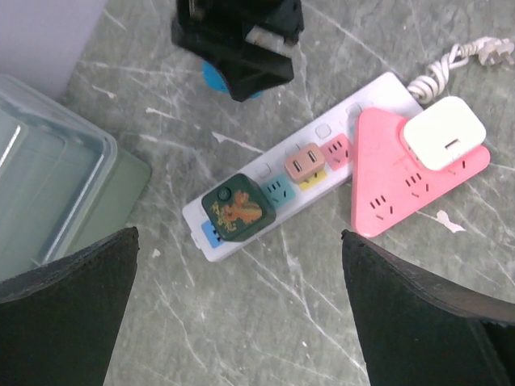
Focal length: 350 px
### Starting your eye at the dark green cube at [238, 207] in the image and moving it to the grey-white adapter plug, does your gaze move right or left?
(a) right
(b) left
(a) right

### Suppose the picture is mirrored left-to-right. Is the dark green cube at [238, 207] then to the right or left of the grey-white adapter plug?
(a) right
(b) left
(a) right

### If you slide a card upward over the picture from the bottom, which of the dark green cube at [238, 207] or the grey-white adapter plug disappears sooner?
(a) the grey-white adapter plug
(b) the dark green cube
(b) the dark green cube

